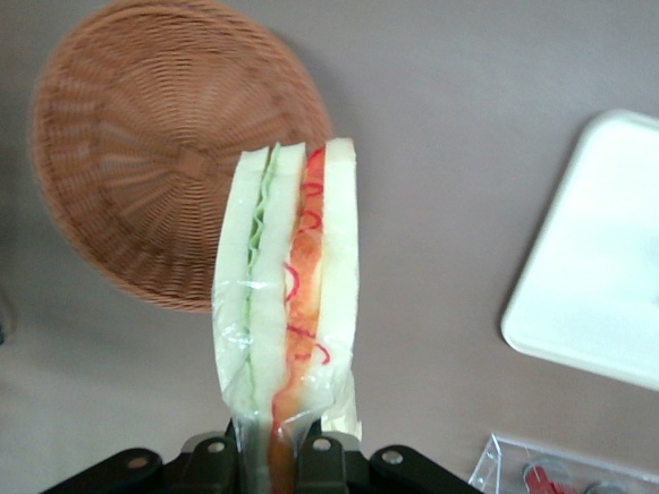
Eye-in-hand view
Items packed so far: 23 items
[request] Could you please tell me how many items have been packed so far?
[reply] 23 items
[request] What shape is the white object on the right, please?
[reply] Rectangular with rounded corners
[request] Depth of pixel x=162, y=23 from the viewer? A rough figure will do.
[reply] 39 centimeters
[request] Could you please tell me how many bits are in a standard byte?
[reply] Eight bits
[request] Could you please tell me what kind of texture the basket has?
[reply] A woven, wicker-like texture
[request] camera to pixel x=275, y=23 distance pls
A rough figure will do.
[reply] 42 centimeters
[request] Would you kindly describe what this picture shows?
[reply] A black gripper is at a wrapped sandwich above a grey surface, with a round brown woven basket, a white tray and a clear container nearby.
